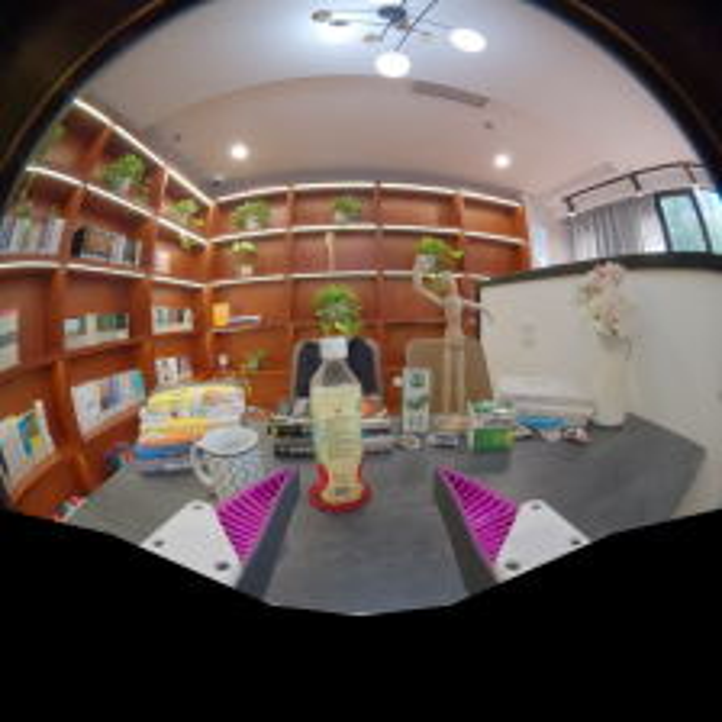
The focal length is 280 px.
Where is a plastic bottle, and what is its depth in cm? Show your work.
Location: (333, 388)
Edges: (314, 423), (359, 423)
Size in pixels = 359 - 314 = 45 px
True size ≈ 5.4 cm
Distance = focal length × true size / size in pixels = 280 × 5.4 / 45 = 33.6 cm
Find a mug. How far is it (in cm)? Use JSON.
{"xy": [230, 462], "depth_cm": 29.7}
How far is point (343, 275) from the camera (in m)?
2.503
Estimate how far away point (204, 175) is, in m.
1.905
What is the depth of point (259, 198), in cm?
236.5
